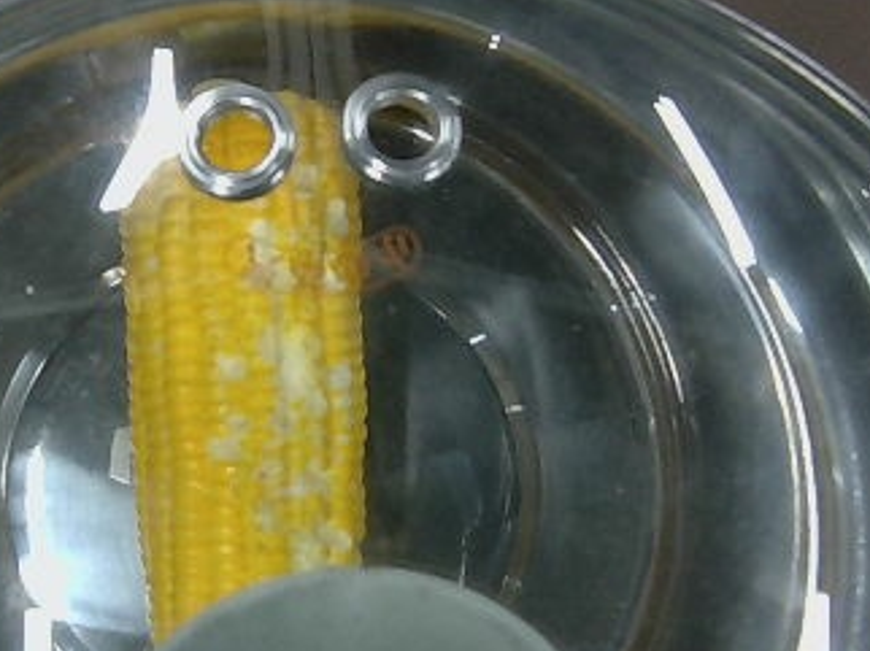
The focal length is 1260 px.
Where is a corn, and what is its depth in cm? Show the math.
Position in the image: (241, 290)
Opposite edges: (131, 371), (360, 361)
Span in pixels = √((360 − 131)² + (371 − 361)²) = 229 px
Real span ≈ 4.3 cm
Distance = focal length × real span ÷ span in pixels = 1260 × 4.3 ÷ 229 = 23.7 cm
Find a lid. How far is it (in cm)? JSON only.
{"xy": [241, 225], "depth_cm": 22.2}
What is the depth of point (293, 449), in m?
0.233
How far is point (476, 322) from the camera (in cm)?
23.9
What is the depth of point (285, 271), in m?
0.227
